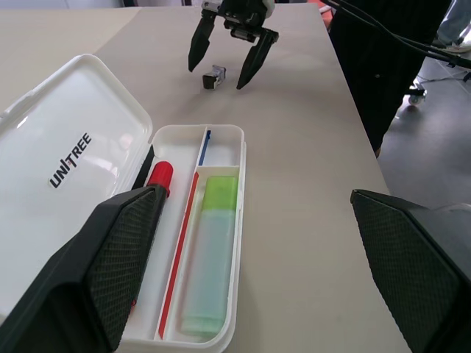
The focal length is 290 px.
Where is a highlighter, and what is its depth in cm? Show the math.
Position in the image: (212, 251)
Endpoints: (194, 253), (231, 258)
Size in the image = sqrt((231 - 194)^2 + (258 - 253)^2) = 37 px
Actual size: about 2.6 cm
Depth = focal length * actual size / size in the image = 290 * 2.6 / 37 = 20.4 cm
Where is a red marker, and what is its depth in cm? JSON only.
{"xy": [157, 180], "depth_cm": 24.5}
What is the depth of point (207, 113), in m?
0.330
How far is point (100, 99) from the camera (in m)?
0.248
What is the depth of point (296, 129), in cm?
30.2
